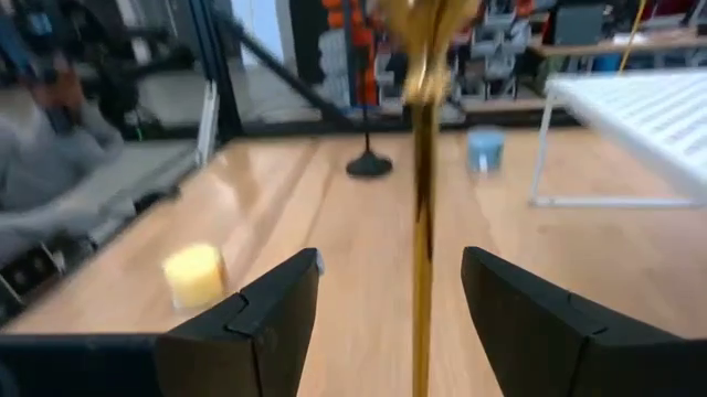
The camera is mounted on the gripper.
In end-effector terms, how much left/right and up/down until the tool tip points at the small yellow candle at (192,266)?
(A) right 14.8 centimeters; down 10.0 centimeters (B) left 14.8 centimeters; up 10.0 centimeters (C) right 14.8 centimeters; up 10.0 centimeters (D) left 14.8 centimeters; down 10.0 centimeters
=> (D)
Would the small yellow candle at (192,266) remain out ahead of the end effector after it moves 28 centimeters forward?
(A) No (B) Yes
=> (A)
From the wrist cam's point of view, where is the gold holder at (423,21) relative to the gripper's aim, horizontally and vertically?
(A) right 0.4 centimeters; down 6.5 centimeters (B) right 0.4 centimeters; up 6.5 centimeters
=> (B)
